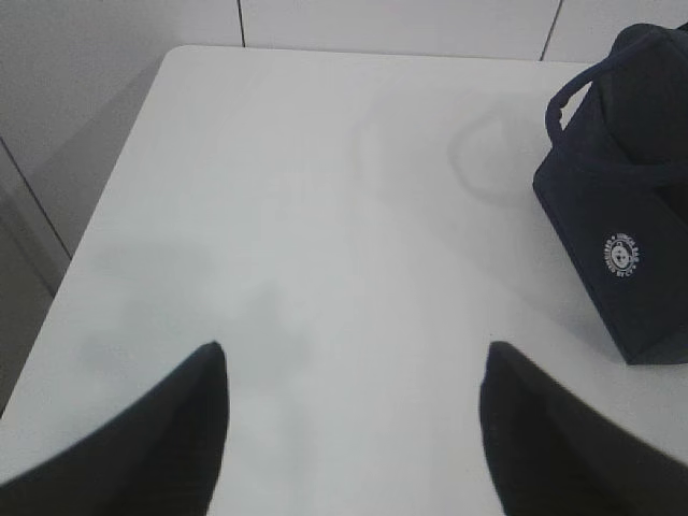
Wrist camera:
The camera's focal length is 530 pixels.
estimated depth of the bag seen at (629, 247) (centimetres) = 34.3
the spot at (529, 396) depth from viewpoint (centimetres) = 9.4
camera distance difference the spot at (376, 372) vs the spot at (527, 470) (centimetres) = 25.2
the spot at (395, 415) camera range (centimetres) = 32.8
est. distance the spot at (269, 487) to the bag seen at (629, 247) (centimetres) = 26.6
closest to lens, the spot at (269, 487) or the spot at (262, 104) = spot at (269, 487)
